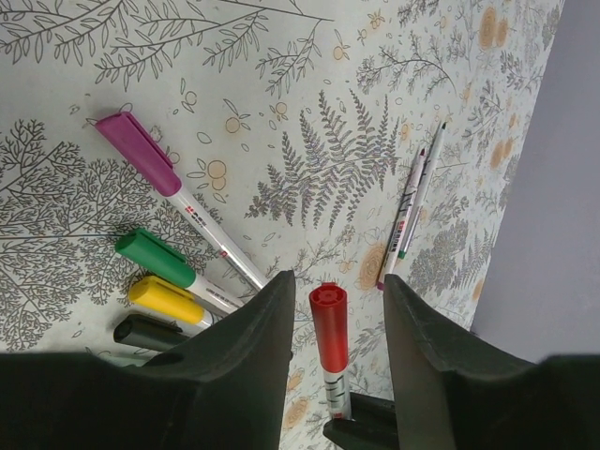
**Question:** How far apart, point to point, are the green cap at pixel (139,246) and the pen at pixel (120,127) in inches? Roughly is fine.
**Answer:** roughly 2 inches

**Question:** Can you tell how far the pen at pixel (120,127) is from the camera in inches? Roughly is fine.
**Answer:** roughly 6 inches

**Question:** Guess how far the green cap at pixel (139,246) is from the lens. I need it in inches. Roughly is fine.
**Answer:** roughly 7 inches

